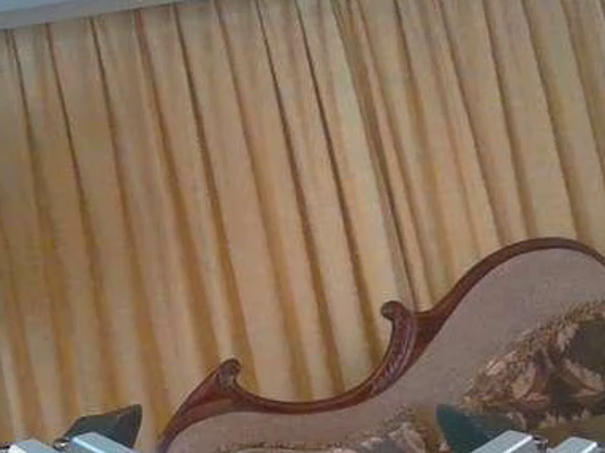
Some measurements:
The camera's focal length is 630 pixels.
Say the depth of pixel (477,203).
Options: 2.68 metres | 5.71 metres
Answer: 2.68 metres
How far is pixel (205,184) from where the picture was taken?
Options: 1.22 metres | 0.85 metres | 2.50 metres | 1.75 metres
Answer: 2.50 metres
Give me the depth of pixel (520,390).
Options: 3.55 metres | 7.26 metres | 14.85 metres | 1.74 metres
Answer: 1.74 metres
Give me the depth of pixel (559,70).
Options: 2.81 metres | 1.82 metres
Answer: 2.81 metres
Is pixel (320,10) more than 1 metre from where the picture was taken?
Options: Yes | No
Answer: Yes
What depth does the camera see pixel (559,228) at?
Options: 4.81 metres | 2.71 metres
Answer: 2.71 metres
